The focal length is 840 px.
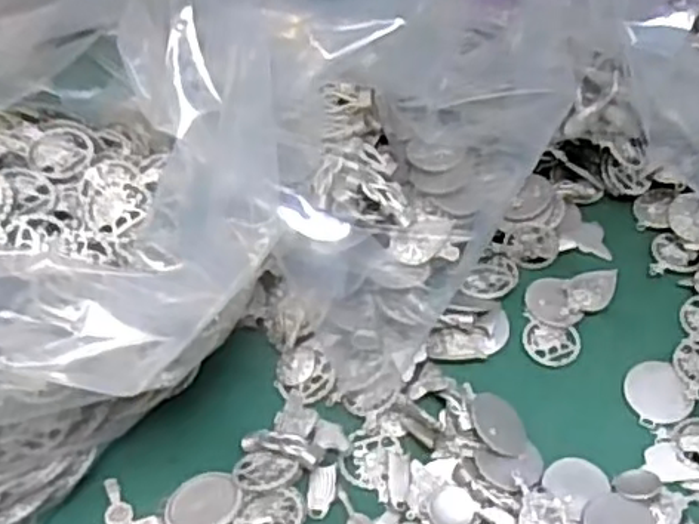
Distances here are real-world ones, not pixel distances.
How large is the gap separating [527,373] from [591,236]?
11.7 centimetres

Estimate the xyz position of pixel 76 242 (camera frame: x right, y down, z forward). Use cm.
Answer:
(-13.7, -1.0, 45.1)

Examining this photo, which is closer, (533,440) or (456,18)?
(533,440)

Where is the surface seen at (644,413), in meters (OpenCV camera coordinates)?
(0.169, 0.087, 0.463)

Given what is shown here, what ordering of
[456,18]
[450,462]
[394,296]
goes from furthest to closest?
[456,18] > [394,296] > [450,462]

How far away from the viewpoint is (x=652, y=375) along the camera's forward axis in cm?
47.8

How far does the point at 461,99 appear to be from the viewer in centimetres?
53.7

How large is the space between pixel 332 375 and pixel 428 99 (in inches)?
7.42

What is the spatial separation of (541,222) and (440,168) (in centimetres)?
7.2

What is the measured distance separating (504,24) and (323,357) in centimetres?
24.2

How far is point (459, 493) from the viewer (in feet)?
1.412

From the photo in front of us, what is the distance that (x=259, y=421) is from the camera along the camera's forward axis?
1.580 ft

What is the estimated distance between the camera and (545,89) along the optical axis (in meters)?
0.525

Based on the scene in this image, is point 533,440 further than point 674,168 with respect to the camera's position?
No

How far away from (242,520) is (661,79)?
0.365 meters

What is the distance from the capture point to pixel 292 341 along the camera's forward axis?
0.491 m

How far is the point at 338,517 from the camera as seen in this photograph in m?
0.433

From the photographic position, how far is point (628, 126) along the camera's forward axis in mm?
531

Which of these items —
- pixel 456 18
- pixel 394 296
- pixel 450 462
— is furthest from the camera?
pixel 456 18

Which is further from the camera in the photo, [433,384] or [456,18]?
[456,18]

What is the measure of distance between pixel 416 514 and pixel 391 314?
119 millimetres

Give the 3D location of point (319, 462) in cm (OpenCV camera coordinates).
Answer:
(-1.6, 10.6, 44.6)

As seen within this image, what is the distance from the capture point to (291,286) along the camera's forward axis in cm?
49.2
